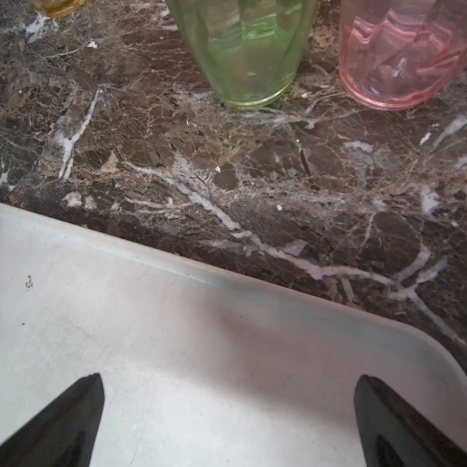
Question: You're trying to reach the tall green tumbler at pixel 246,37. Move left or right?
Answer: right

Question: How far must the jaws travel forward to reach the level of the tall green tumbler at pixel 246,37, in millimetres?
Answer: 82

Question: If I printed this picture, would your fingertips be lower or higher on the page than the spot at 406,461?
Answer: higher

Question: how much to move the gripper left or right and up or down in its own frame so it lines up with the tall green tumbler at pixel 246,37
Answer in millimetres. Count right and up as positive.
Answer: [11, 111]

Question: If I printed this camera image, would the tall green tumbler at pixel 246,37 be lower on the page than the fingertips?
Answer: no

